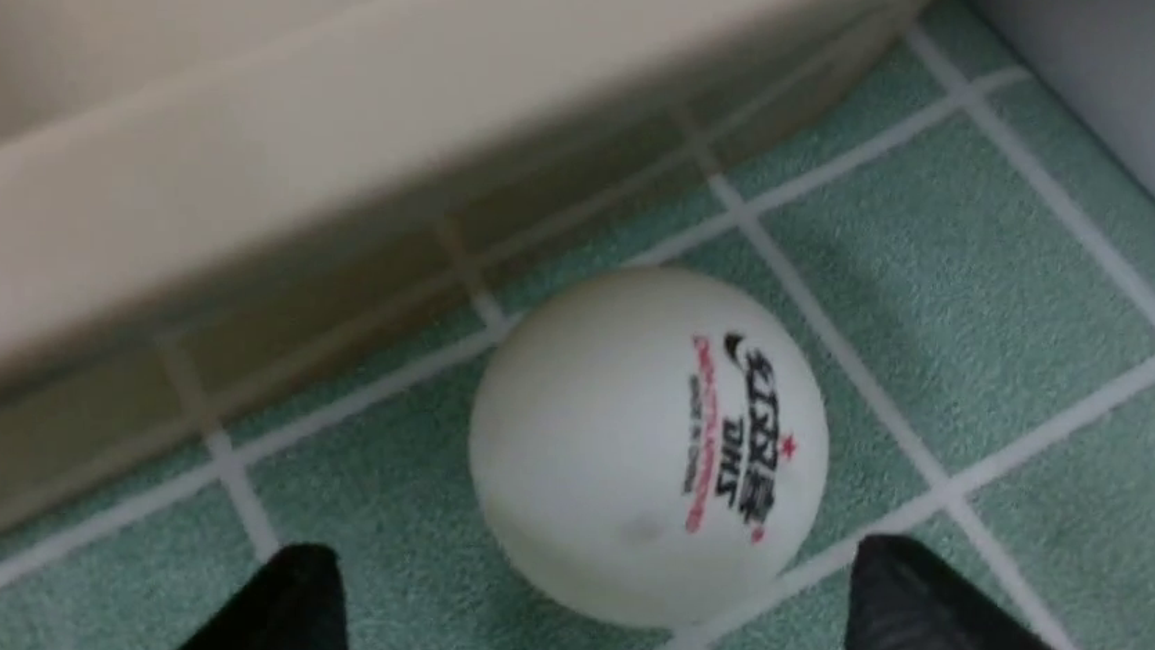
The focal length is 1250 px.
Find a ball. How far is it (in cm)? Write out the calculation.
Position in the image: (646, 412)
Edge pixels: (492, 533), (806, 363)
Apparent size = √((806 - 492)² + (533 - 363)²) = 357 px
True size ≈ 3.7 cm
Distance = focal length × true size / apparent size = 1250 × 3.7 / 357 = 13.0 cm
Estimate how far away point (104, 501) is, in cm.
15.2
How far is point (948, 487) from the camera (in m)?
0.161
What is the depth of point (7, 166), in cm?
6.7
